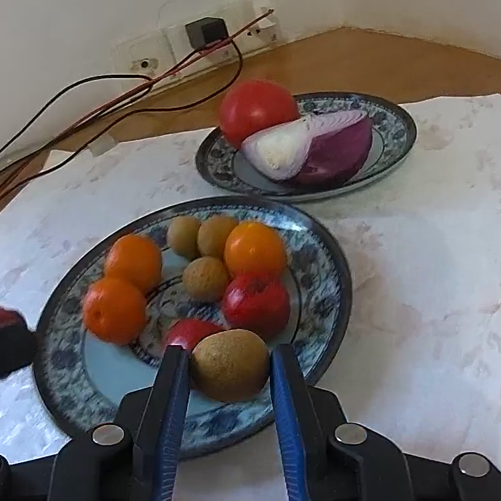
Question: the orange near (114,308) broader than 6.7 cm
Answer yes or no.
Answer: no

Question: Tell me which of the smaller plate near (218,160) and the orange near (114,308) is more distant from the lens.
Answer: the smaller plate

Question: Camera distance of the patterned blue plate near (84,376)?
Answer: 20 cm

